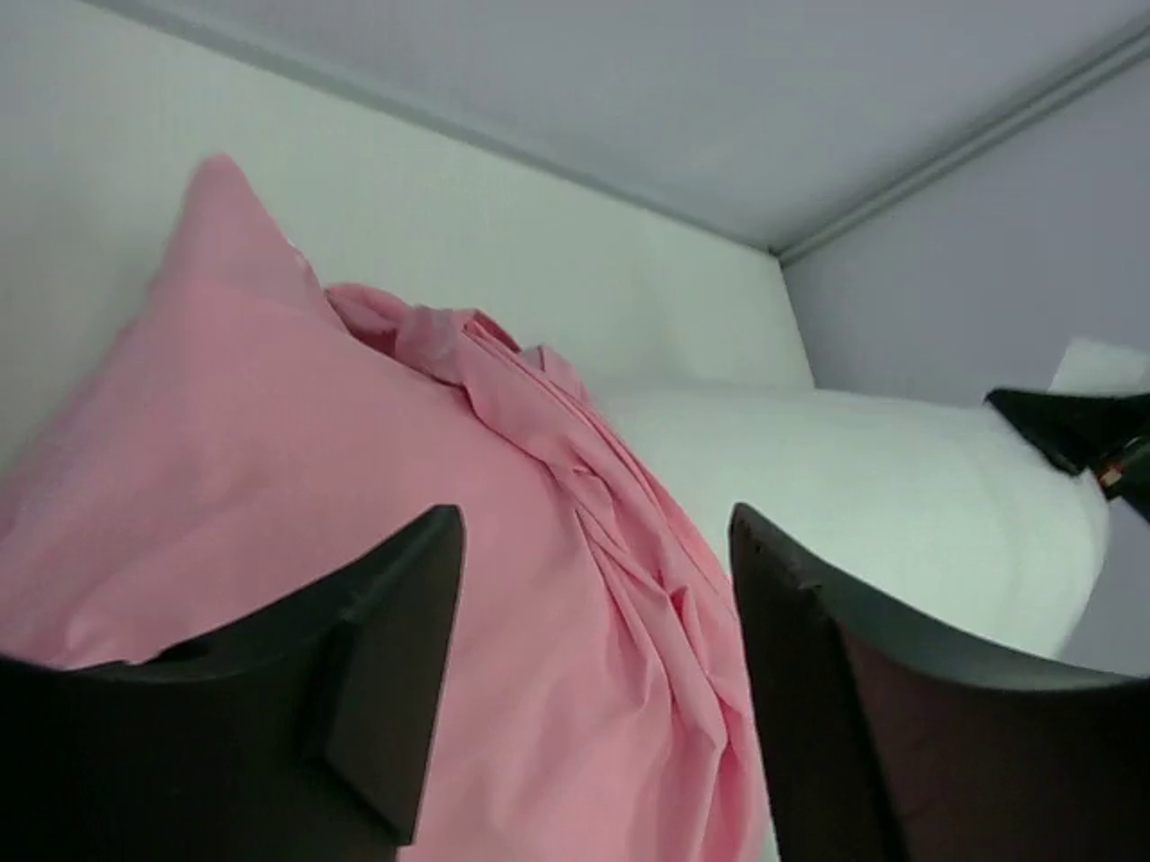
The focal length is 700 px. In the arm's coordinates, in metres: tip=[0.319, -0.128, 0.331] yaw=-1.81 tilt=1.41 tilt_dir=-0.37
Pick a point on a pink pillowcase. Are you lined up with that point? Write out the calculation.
Pink pillowcase: pixel (272, 449)
Going straight down, the gripper lands at: (211, 685)
Error right in the image ≈ -0.036 m (measured parallel to the ground, though from here the point appears right of the landing spot)
Error up in the image ≈ 0.058 m
Image right, in the arm's axes = (cos(yaw), sin(yaw)) = (cos(-1.81), sin(-1.81)) = (-0.237, -0.972)
Image up, in the arm's axes = (-sin(yaw), cos(yaw)) = (0.972, -0.237)
Move = error right × image right + error up × image up = -0.036 × (-0.237, -0.972) + 0.058 × (0.972, -0.237) = (0.065, 0.021) m
New position = tip + move = (0.319, -0.128) + (0.065, 0.021) = (0.384, -0.107) m
Distance to move = √(0.065² + 0.021²) = 0.068 m
Lined up (within 0.02 m)? 0.068 ≥ 0.02, so no
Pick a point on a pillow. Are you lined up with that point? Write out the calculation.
Pillow: pixel (865, 485)
Going straight down, the gripper lands at: (211, 685)
Error right in the image ≈ 0.240 m
Error up in the image ≈ 0.099 m
Image right, in the arm's axes = (cos(yaw), sin(yaw)) = (cos(-1.81), sin(-1.81)) = (-0.237, -0.972)
Image up, in the arm's axes = (-sin(yaw), cos(yaw)) = (0.972, -0.237)
Move = error right × image right + error up × image up = 0.240 × (-0.237, -0.972) + 0.099 × (0.972, -0.237) = (0.039, -0.257) m
New position = tip + move = (0.319, -0.128) + (0.039, -0.257) = (0.358, -0.385) m
Distance to move = √(0.039² + (-0.257)²) = 0.260 m
Lined up (within 0.02 m)? 0.260 ≥ 0.02, so no
